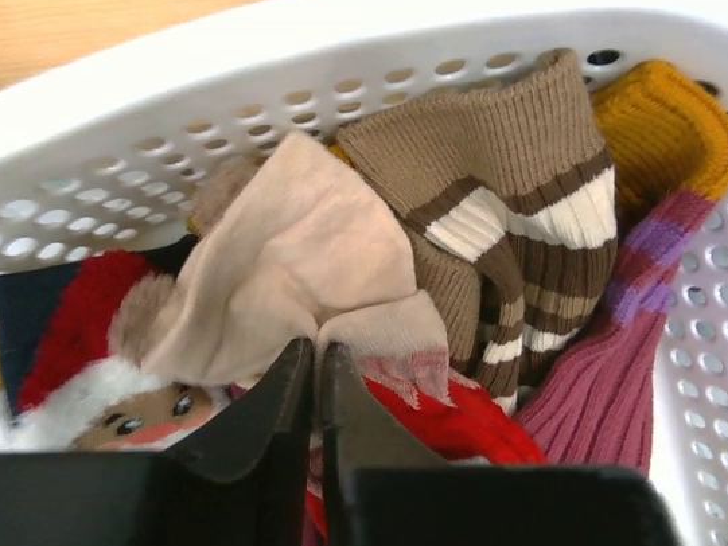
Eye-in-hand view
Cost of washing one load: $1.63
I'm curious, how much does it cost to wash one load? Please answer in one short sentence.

Washing one load costs $1.63.

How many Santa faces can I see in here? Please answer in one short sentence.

There is one Santa face.

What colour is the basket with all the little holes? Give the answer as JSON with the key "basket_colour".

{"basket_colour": "white"}

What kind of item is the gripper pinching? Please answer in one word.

Sock

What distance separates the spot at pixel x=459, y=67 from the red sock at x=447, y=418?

8 cm

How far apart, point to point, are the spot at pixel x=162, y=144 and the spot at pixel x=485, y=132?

8 cm

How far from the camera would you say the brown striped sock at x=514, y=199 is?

14 cm

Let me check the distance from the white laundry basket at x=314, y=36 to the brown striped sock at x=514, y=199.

7 cm

